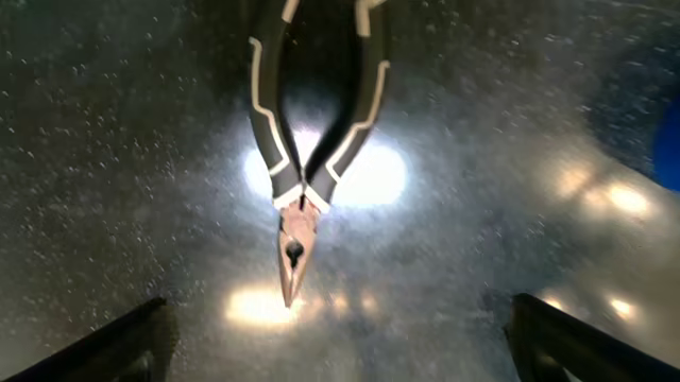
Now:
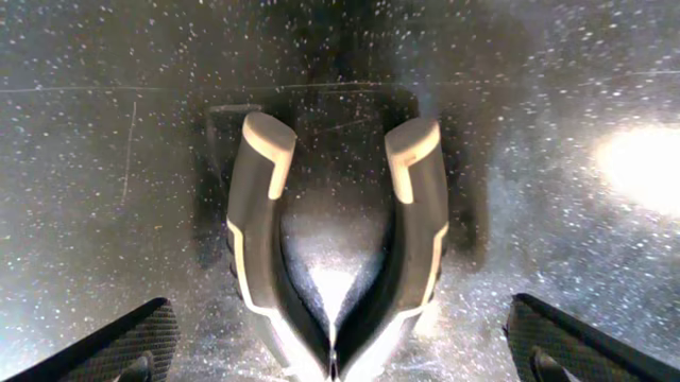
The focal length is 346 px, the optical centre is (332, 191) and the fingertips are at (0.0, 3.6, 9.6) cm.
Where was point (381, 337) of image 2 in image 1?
[341, 145]
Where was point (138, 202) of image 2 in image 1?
[183, 31]
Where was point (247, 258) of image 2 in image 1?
[261, 66]
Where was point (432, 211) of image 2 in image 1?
[379, 44]
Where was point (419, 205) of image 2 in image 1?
[371, 38]
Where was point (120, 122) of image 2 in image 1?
out of view
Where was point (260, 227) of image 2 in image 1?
[274, 44]
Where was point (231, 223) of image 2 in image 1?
[253, 38]
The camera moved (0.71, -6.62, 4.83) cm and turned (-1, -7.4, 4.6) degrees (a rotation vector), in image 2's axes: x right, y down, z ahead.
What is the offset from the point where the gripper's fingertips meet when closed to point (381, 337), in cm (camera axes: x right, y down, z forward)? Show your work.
Match in image 1: (341, 145)
Lens distortion: small
Corrected for the turn = (341, 145) rotated by (1, 7.4, -4.6) degrees = (382, 136)
Parallax in y = 136 - 337 = -201 px
Pixels from centre = 136 - 191 = -55 px
Depth = (focal length * move down - pixels from centre * move ahead) / parallax = (346 * (-6.62) - (-55) * 4.83) / (-201) = (-2290.52 - (-265.65)) / (-201) = -2024.87 / (-201) = 10.1 cm
Right of the camera = (x - centre x) * depth / focal length = (381 - 332) * 10.1 / 346 = 1.4 cm
Down from the camera = (y - centre y) * depth / focal length = (337 - 191) * 10.1 / 346 = 4.3 cm
Offset = (right, down, depth) - fingertips = (1.4, 4.3, 10.1) - (0.0, 3.6, 9.6) = (1.4, 0.7, 0.5) cm
Would closing now pinch that exact spot? yes
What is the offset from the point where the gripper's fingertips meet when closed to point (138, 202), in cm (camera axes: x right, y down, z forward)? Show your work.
Match in image 1: (183, 31)
Lens distortion: small
Corrected for the turn = (183, 31) rotated by (1, 7.4, -4.6) degrees = (221, 42)
Parallax in y = 42 - 202 = -160 px
Pixels from centre = 42 - 191 = -149 px
Depth = (focal length * move down - pixels from centre * move ahead) / parallax = (346 * (-6.62) - (-149) * 4.83) / (-160) = (-2290.52 - (-719.67)) / (-160) = -1570.85 / (-160) = 9.8 cm
Right of the camera = (x - centre x) * depth / focal length = (138 - 332) * 9.8 / 346 = -5.5 cm
Down from the camera = (y - centre y) * depth / focal length = (202 - 191) * 9.8 / 346 = 0.3 cm
Offset = (right, down, depth) - fingertips = (-5.5, 0.3, 9.8) - (0.0, 3.6, 9.6) = (-5.5, -3.3, 0.2) cm
Would closing now pinch that exact spot? no
